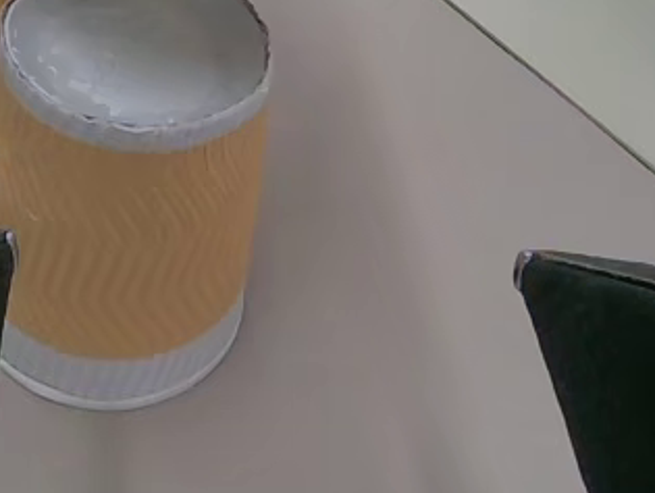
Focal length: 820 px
- What's the distance to the cups at 127,211 from the camera position?
A. 58.5 cm B. 15.4 cm C. 30.1 cm
- B
- What depth does the camera see point 82,211 at?
A. 15.3 cm B. 54.7 cm C. 23.4 cm D. 35.8 cm
- A
- Depth of point 269,362 minus depth of point 252,113?
A. 5.1 cm B. 2.4 cm
- A
- I'd like to know the distance between point 269,362 and the cups at 127,211.
A. 7.3 cm B. 16.9 cm C. 25.7 cm D. 11.1 cm
- A
- how far past point 321,292 is point 589,88, depth-wise
A. 10.3 cm B. 18.8 cm
- A
- How far is point 107,115 from where the picture was taken?
A. 23.6 cm B. 14.3 cm
- B
- I'd like the distance from the camera to point 211,261.
A. 17.8 cm B. 38.5 cm C. 8.2 cm D. 3.8 cm
- A
